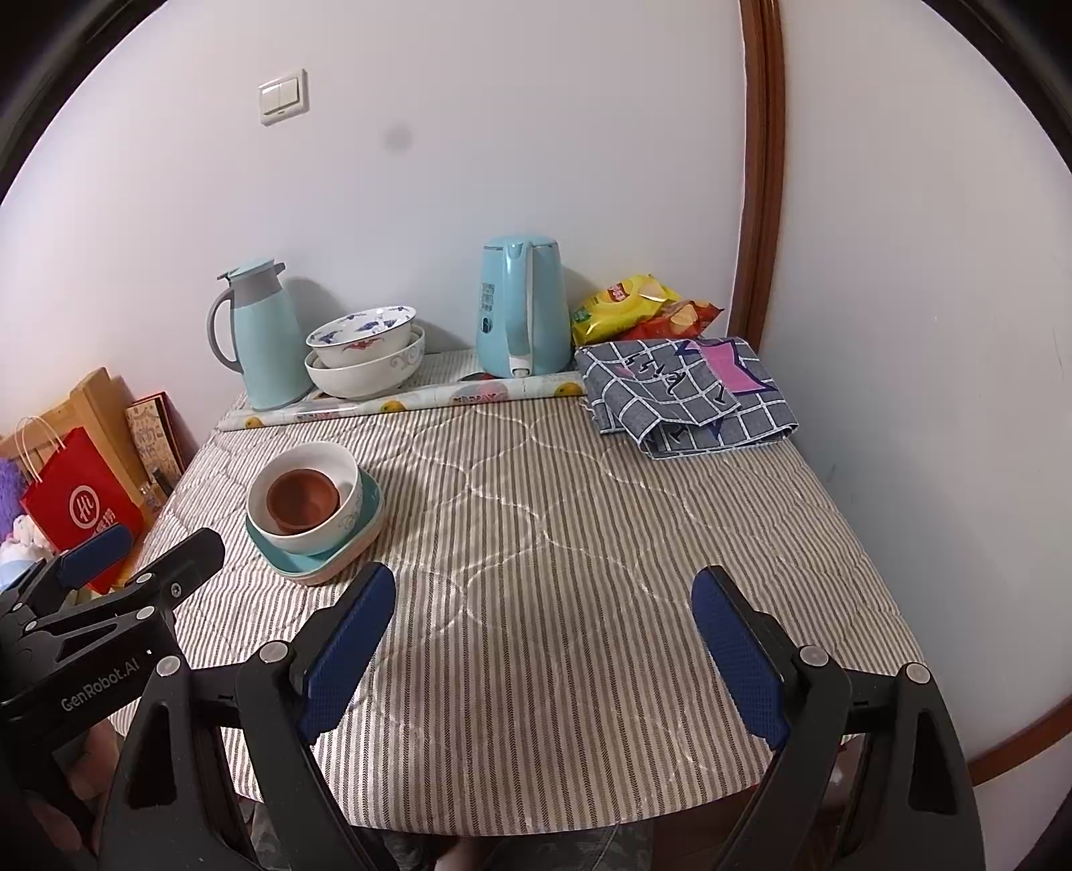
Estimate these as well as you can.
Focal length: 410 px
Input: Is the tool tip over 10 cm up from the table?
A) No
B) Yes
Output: B
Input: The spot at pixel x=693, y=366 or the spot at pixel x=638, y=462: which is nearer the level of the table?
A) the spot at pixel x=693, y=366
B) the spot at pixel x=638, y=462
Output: B
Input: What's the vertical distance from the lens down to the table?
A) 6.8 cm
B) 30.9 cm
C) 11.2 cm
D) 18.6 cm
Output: B
